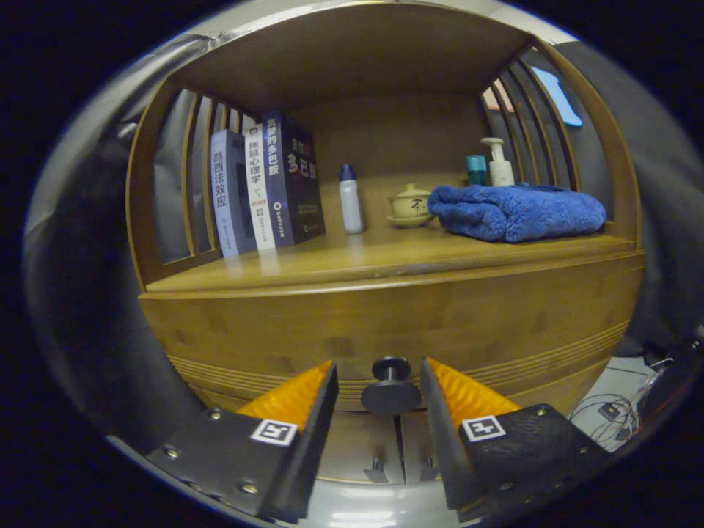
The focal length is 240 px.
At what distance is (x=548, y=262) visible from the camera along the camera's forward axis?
0.130 m

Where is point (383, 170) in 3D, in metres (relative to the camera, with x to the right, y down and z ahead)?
(0.061, -0.225, 0.464)

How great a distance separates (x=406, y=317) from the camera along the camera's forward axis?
14.4 centimetres

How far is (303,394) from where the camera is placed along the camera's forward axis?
3.95 inches

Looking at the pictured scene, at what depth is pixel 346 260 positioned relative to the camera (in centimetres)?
18.5

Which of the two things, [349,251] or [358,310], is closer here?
[358,310]

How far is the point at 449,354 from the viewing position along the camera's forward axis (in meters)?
0.146

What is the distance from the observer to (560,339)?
0.431 ft

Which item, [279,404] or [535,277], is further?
[535,277]

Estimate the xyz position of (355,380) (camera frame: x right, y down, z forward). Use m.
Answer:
(0.000, 0.098, 0.157)

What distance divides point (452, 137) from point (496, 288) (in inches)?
18.01

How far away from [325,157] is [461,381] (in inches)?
20.29

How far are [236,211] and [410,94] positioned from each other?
1.530ft

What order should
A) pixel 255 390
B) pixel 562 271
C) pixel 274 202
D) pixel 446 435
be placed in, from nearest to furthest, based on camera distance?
pixel 446 435 → pixel 562 271 → pixel 255 390 → pixel 274 202

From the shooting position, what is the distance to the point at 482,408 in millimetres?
73

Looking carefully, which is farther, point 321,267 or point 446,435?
point 321,267

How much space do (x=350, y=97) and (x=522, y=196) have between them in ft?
1.601

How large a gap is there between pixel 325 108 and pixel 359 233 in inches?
14.33

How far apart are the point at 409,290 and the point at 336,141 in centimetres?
46.3

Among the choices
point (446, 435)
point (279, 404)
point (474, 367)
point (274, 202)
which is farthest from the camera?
point (274, 202)

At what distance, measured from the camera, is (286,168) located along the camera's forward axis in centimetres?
34.3

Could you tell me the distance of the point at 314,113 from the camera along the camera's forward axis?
447mm

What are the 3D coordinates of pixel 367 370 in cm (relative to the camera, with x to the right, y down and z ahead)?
(1.0, 8.7, 15.6)
